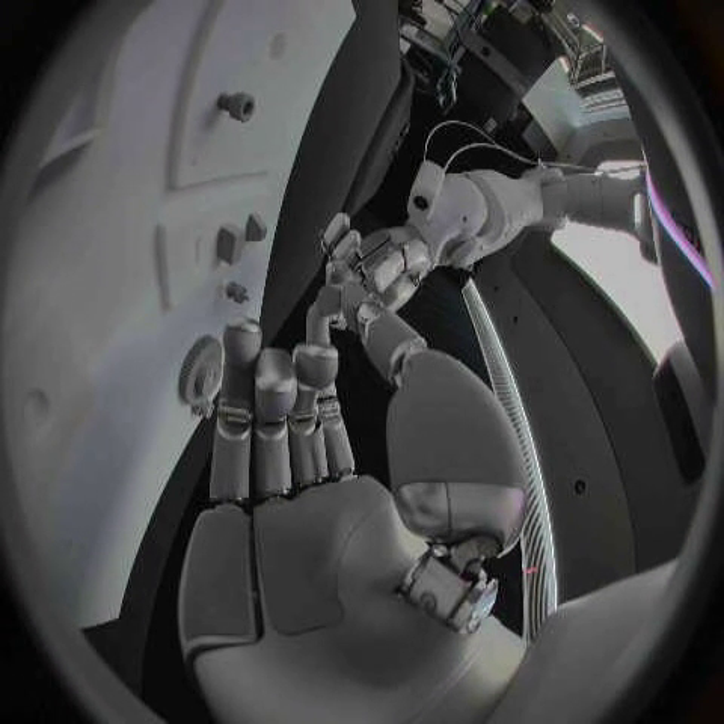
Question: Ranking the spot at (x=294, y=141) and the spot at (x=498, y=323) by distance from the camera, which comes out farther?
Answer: spot at (x=498, y=323)

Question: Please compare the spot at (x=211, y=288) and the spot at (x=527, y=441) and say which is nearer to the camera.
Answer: spot at (x=211, y=288)

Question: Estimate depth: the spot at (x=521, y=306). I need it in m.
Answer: 1.74

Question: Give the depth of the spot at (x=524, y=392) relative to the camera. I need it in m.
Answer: 1.54

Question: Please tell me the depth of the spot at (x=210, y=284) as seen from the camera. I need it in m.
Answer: 0.14

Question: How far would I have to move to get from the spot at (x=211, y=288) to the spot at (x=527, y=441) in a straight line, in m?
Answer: 2.00

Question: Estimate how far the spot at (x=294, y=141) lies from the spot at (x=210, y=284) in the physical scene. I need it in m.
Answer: 0.14

